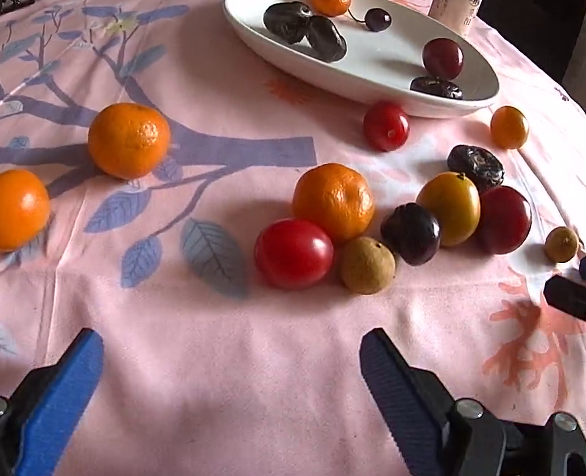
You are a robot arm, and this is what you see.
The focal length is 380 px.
estimated depth of the cloth at (206, 392): 12.7 cm.
the spot at pixel (421, 114) compared to the dark plum at (410, 232), nearer: The dark plum at (410, 232).
the tomato at (293, 252) depth value: 14.7 cm.
the spot at pixel (260, 49) distance to camera: 23.4 cm.
the spot at pixel (320, 411) distance from viewpoint: 13.2 cm.
nearer the camera, the spot at pixel (340, 378) or the spot at pixel (16, 39): The spot at pixel (340, 378).
